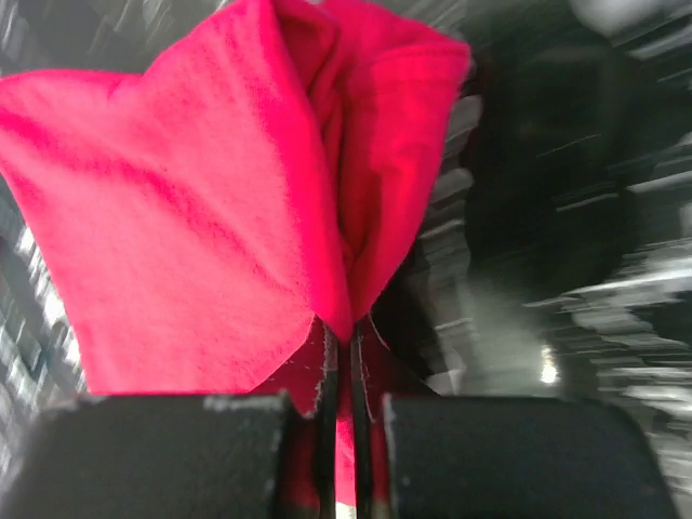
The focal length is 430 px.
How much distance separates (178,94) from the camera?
13.5 centimetres

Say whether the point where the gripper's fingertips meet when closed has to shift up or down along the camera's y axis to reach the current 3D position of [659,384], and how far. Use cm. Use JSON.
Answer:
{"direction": "down", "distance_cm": 2.3}

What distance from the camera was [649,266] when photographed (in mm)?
137

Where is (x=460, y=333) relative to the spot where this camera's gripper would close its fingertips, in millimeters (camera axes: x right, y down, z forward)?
(46, 9, 23)

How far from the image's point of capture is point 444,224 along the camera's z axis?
0.16m

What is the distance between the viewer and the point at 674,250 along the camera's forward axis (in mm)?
132

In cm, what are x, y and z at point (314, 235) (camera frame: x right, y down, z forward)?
(-1.0, -0.8, 12.1)

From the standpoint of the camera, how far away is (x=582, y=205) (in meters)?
0.14

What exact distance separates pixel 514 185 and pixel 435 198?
28 millimetres

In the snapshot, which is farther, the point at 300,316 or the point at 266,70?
the point at 300,316

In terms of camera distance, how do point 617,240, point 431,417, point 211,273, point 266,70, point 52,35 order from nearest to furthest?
point 431,417
point 266,70
point 617,240
point 211,273
point 52,35

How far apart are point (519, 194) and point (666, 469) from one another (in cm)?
11.9

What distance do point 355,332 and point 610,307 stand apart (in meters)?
0.09

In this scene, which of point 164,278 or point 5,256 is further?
point 5,256

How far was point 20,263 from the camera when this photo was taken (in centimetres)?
28.2

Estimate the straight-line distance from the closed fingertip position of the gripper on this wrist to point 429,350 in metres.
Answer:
0.05

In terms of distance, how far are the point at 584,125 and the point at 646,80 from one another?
0.02m

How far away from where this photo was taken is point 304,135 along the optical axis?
0.370 ft

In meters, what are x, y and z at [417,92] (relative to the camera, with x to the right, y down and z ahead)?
(0.017, -0.044, 0.109)

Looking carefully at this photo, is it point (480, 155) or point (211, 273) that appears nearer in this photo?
point (480, 155)

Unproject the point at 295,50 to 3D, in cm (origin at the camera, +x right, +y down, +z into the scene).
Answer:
(-1.4, -5.6, 11.1)

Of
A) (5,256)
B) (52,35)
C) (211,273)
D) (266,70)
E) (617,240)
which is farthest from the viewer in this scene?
(5,256)

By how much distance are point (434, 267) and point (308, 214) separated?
6.6 cm

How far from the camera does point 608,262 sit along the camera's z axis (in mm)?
141

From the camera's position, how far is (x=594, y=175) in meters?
0.13

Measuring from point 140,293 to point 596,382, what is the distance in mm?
198

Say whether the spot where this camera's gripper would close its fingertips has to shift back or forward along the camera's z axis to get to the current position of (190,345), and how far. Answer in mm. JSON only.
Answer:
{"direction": "forward", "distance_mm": 47}
